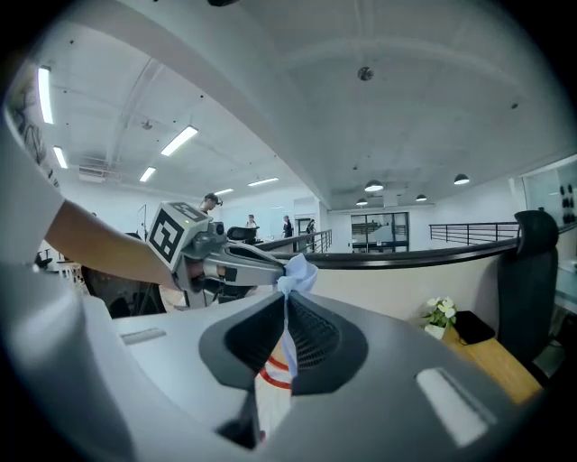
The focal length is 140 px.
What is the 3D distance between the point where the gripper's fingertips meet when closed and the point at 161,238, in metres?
0.157

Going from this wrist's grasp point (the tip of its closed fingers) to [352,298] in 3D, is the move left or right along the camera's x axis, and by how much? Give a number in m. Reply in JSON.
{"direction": "right", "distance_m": 0.232}

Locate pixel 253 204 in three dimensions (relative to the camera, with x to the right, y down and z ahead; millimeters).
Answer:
(-1526, -915, 5825)

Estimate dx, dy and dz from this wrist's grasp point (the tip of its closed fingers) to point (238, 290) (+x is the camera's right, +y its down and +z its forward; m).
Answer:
(-0.071, 0.048, 0.087)

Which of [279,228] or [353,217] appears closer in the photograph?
[279,228]

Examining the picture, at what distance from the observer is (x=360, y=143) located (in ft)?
10.609

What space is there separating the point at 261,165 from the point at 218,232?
206.22 inches

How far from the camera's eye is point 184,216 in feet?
0.500

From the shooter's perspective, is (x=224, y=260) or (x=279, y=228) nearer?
(x=224, y=260)

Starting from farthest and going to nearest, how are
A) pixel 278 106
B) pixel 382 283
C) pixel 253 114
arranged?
pixel 278 106 → pixel 253 114 → pixel 382 283

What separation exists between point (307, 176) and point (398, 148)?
10.733 ft

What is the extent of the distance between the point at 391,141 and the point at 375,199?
3383mm

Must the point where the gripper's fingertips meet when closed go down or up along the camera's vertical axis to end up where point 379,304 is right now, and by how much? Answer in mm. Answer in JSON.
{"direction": "down", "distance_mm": 222}

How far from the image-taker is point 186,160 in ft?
11.771

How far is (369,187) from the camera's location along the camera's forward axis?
3365 millimetres

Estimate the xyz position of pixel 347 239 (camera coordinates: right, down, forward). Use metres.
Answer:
(2.866, 0.697, 6.307)

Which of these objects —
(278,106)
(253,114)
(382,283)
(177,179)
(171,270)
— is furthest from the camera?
(177,179)

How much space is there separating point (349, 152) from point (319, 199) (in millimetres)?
1928

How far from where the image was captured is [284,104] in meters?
1.460

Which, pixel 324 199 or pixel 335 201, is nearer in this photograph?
pixel 324 199

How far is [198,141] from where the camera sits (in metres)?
2.927

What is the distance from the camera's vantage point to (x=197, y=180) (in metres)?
5.131

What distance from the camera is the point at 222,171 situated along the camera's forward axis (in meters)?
4.873

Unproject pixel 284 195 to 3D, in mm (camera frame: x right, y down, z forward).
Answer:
(-173, -1229, 5512)

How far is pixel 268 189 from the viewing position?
18.710 ft

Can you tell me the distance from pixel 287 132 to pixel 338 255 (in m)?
1.682

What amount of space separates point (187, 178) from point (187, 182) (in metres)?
0.371
